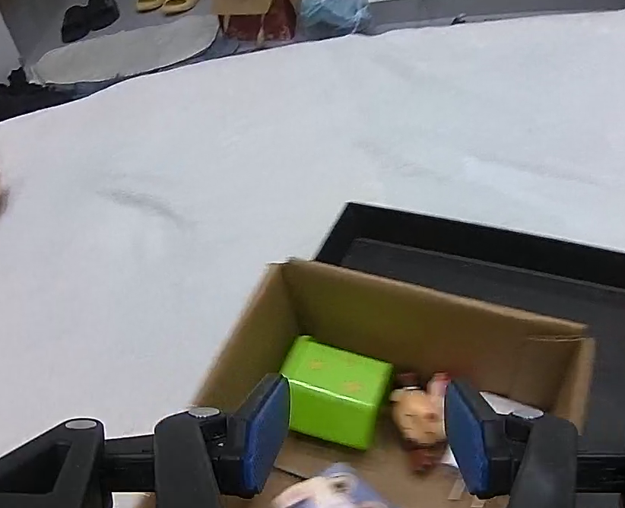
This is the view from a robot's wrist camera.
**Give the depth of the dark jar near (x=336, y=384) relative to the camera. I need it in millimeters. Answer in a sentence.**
I can't spot any dark jar.

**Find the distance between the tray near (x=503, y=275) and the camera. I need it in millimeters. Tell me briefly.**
372 millimeters or so.

